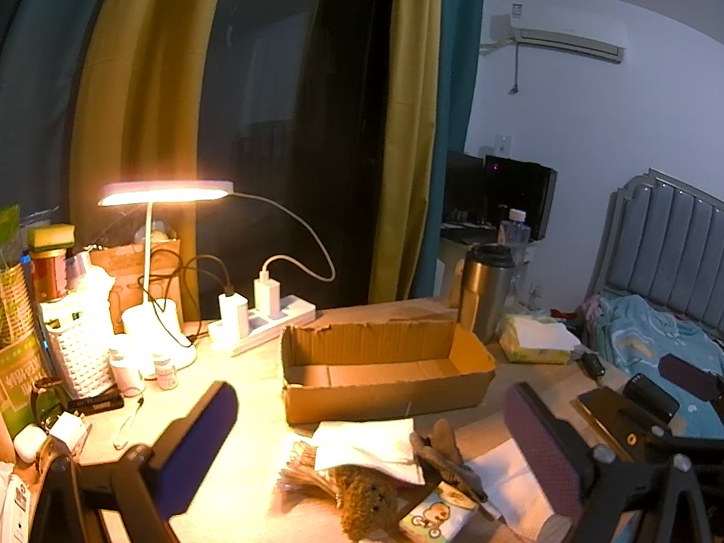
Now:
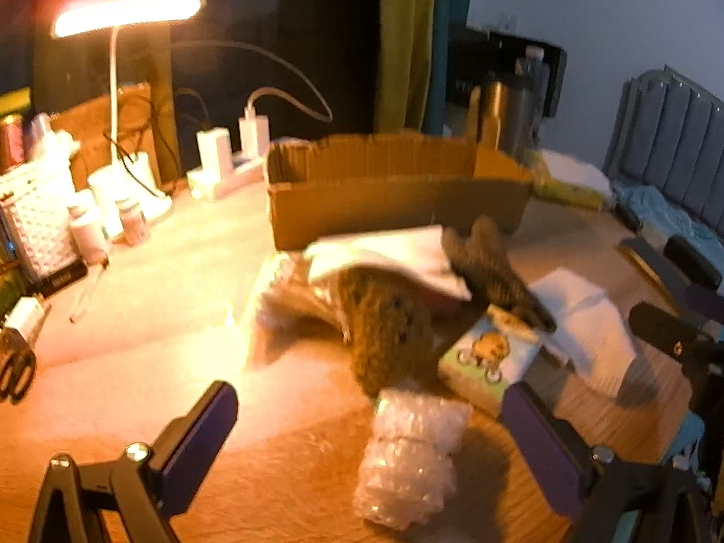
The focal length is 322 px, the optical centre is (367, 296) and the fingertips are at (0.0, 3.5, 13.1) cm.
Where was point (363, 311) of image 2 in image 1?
[350, 493]
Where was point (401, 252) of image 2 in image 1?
[380, 445]
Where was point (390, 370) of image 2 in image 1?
[366, 528]
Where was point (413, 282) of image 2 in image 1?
[385, 474]
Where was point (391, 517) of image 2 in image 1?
out of view
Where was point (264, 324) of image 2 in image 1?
[281, 487]
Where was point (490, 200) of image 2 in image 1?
[457, 387]
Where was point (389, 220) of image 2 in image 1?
[375, 409]
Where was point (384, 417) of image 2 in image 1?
out of view
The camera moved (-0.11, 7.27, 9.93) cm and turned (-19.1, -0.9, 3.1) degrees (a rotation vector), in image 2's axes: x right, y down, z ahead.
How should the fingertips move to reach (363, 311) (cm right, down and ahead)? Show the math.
Same point in image 1: (350, 493)
Lens distortion: too large to triangulate
Depth by eye: about 17.9 cm
Right of the camera = (x - centre x) * depth / focal length = (363 - 367) * 17.9 / 322 = -0.2 cm
Down from the camera = (y - centre y) * depth / focal length = (311 - 296) * 17.9 / 322 = 0.8 cm
Offset = (right, down, depth) - fingertips = (-0.2, 0.8, 17.9) - (0.0, 3.5, 13.1) = (-0.2, -2.7, 4.8) cm
Is that point where the fingertips would close? no
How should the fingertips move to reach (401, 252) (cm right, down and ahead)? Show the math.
Same point in image 1: (380, 445)
Lens distortion: too large to triangulate
Depth by eye: about 22.7 cm
Right of the camera = (x - centre x) * depth / focal length = (401 - 367) * 22.7 / 322 = 2.4 cm
Down from the camera = (y - centre y) * depth / focal length = (252 - 296) * 22.7 / 322 = -3.1 cm
Offset = (right, down, depth) - fingertips = (2.4, -3.1, 22.7) - (0.0, 3.5, 13.1) = (2.4, -6.6, 9.6) cm
Is that point where the fingertips would close? no
